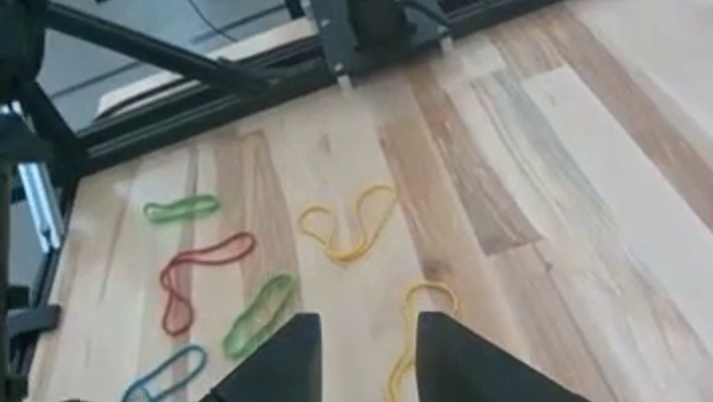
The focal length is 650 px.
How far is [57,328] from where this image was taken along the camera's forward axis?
1.717ft

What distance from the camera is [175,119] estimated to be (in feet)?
2.29

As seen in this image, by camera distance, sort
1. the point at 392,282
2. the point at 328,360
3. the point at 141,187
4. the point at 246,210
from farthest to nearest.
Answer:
the point at 141,187 > the point at 246,210 > the point at 392,282 > the point at 328,360

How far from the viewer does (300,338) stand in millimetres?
92

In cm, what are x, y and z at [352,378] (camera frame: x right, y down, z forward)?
(-0.3, 11.3, 40.9)

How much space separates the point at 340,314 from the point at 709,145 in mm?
280

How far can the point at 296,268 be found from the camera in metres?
0.49

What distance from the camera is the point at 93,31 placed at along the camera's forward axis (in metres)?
0.61

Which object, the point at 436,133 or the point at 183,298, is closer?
the point at 183,298

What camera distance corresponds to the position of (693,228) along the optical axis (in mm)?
421

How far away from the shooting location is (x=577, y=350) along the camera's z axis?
0.38m

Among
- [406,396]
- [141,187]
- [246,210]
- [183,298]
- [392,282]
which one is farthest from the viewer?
[141,187]

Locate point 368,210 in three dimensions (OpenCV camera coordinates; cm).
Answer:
(0.8, 0.8, 51.9)

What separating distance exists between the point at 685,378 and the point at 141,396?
341 mm

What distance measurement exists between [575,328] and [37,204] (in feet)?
1.64

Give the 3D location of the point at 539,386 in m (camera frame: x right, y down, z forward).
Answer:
(0.022, 0.022, 0.079)

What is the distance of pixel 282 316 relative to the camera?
1.523ft

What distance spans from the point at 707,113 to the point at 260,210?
0.35 m

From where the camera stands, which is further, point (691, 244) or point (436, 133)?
point (436, 133)

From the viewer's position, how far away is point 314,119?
0.64 meters

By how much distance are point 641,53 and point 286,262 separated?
0.34 m

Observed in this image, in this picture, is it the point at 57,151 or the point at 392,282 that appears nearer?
the point at 392,282

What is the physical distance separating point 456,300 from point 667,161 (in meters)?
0.18
